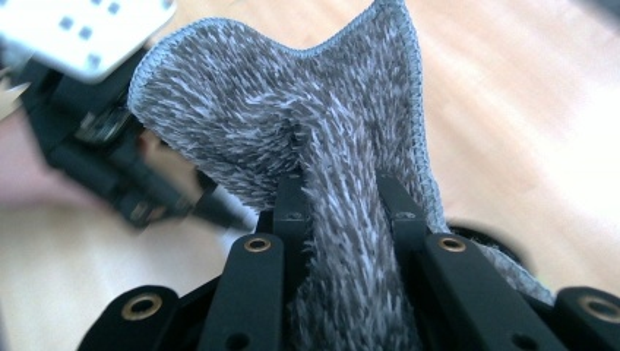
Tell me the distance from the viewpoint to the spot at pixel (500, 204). Around 0.255 m.
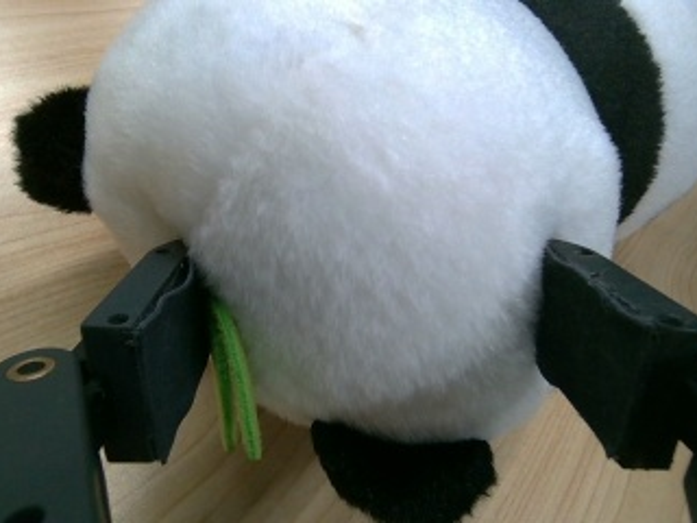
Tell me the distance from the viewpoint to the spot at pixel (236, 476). Around 0.127 m.
